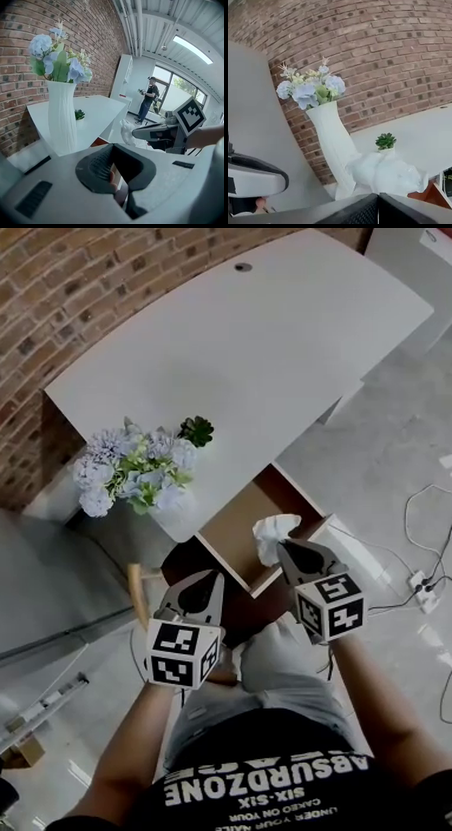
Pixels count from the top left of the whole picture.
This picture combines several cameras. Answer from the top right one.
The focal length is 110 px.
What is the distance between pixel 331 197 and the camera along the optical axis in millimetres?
909

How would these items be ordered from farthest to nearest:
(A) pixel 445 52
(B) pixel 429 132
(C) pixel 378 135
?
(A) pixel 445 52 → (C) pixel 378 135 → (B) pixel 429 132

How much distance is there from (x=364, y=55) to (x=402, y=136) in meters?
0.61

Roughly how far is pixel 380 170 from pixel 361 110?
28.48 inches

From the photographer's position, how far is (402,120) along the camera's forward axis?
68.8 cm

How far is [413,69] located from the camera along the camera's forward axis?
72.3 centimetres

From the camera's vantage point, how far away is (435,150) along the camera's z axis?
271mm

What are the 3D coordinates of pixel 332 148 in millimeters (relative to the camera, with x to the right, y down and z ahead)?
(-20, 84, 271)

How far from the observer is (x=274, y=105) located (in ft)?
2.58

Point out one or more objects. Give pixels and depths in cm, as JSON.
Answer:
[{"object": "small plant", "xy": [386, 142], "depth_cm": 32.9}, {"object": "vase", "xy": [334, 145], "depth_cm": 27.1}]

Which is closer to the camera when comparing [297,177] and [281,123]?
[297,177]

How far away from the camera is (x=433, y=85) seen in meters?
0.70

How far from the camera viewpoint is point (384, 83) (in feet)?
2.54

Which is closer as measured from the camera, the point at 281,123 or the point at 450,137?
the point at 450,137

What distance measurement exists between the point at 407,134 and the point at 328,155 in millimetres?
391

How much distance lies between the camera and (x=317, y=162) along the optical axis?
3.074 ft

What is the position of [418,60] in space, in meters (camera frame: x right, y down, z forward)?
(0.542, -0.414, 0.708)

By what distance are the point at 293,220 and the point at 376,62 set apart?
86.7 cm
